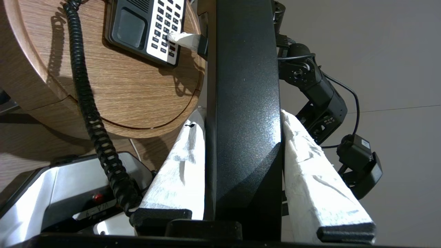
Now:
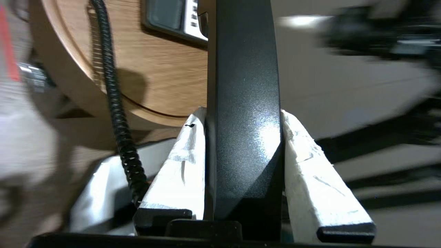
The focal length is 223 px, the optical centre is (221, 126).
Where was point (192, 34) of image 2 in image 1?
[152, 55]
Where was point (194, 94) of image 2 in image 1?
[149, 109]
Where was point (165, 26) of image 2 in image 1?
[127, 44]
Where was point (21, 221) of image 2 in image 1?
out of view
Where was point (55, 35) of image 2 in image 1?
[12, 36]
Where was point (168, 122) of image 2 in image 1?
[121, 132]
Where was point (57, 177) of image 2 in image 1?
out of view
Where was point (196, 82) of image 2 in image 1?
[152, 98]
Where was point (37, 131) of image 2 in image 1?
out of view
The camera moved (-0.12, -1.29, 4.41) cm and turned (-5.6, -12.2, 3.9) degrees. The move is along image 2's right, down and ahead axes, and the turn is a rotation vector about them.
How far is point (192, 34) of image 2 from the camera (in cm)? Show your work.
In image 1: (152, 55)
Lens distortion: small
Corrected for the turn = (152, 55) rotated by (5.6, 12.2, -3.9) degrees = (195, 37)
Shift in x = 195 − 192 = 3 px, too small to triangulate
Depth ≈ 40.0 cm
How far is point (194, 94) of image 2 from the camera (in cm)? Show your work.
In image 1: (149, 109)
Lens distortion: small
Corrected for the turn = (149, 109) rotated by (5.6, 12.2, -3.9) degrees = (197, 91)
Shift in x = 197 − 194 = 3 px, too small to triangulate
Depth ≈ 43.7 cm
